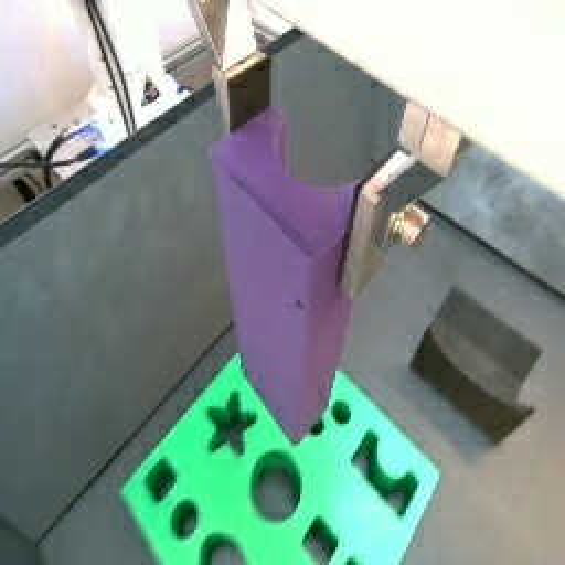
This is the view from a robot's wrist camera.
What distance is point column 124, row 142 from the camera at?
a: 42.4 centimeters b: 107.3 centimeters c: 67.5 centimeters

a: 42.4 centimeters

Checking: how far is point column 442, row 457 from my camera right now?
a: 60.8 centimeters b: 91.8 centimeters c: 40.3 centimeters

c: 40.3 centimeters

I want to know how far point column 502, row 276 is from the camera.
a: 52.6 centimeters b: 99.4 centimeters

a: 52.6 centimeters

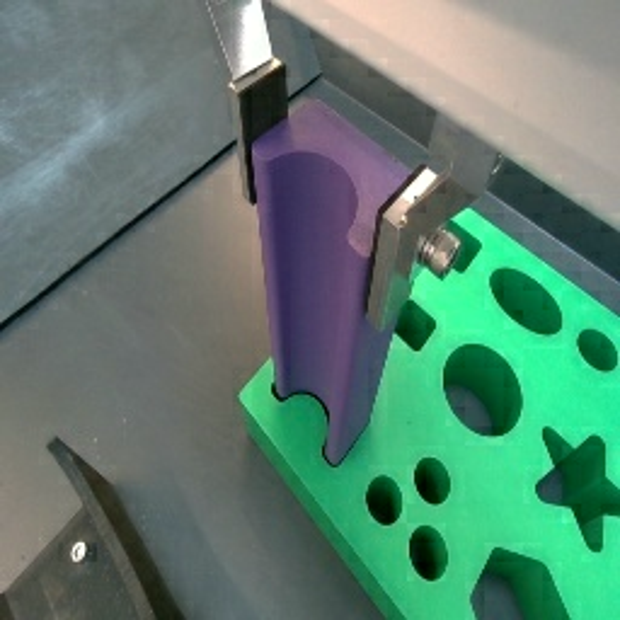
What distance is point column 366, row 473 from the camera at?
a: 23.3 centimeters b: 14.9 centimeters c: 56.7 centimeters d: 36.3 centimeters

a: 23.3 centimeters

Checking: how far is point column 134, row 548 from my camera right now?
a: 23.4 centimeters b: 37.9 centimeters

a: 23.4 centimeters

I want to know how far point column 395, row 127 is from the camera.
a: 21.5 centimeters b: 45.8 centimeters c: 97.6 centimeters d: 208.1 centimeters

b: 45.8 centimeters

